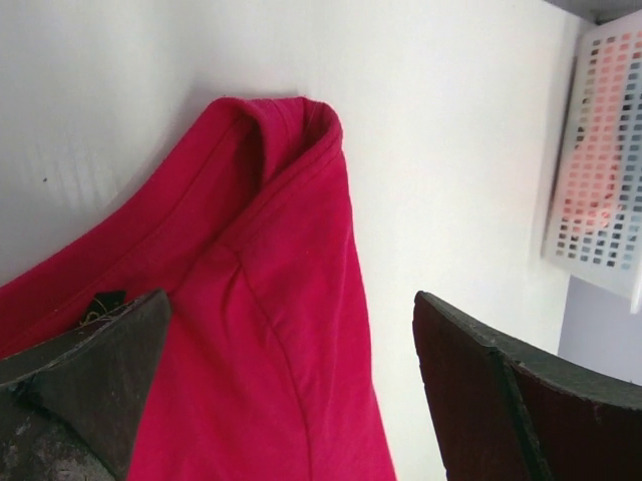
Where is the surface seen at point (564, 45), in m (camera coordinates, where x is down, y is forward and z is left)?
(-0.207, 0.477, -0.257)

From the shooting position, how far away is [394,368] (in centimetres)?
30.1

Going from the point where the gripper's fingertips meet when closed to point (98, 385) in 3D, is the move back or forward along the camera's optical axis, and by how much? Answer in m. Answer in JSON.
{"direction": "back", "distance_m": 0.057}

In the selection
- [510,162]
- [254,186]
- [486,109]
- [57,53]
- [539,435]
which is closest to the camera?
[539,435]

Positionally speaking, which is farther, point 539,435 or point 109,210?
point 109,210

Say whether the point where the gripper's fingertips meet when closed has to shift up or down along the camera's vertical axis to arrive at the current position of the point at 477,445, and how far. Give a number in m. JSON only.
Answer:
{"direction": "down", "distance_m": 0.027}

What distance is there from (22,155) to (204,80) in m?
0.07

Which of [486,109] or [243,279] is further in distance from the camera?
[486,109]

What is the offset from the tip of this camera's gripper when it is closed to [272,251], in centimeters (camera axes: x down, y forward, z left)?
(-1.5, 2.7, 0.8)

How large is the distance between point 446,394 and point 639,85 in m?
0.49

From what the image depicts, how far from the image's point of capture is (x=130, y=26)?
12.8 cm

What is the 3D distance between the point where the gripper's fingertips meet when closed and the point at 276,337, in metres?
0.04

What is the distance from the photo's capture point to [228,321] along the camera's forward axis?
0.17 m

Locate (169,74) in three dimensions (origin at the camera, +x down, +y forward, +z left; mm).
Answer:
(-55, 140, 50)

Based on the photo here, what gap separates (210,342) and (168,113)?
3.33 inches

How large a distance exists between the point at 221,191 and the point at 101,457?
0.308 ft

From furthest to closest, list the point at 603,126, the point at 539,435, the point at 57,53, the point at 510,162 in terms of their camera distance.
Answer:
the point at 603,126 → the point at 510,162 → the point at 57,53 → the point at 539,435

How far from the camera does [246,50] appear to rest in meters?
0.16

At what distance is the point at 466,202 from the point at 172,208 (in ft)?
0.86

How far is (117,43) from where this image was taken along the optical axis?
0.13 m

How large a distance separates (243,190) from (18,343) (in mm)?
88

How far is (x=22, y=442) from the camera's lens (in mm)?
65

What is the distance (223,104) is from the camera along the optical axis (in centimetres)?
15.1

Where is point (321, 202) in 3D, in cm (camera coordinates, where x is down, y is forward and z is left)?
(-1.6, 18.7, 0.0)

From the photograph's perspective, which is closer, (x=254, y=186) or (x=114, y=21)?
(x=114, y=21)

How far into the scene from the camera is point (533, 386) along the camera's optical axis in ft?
0.25

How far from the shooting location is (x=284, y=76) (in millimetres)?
178
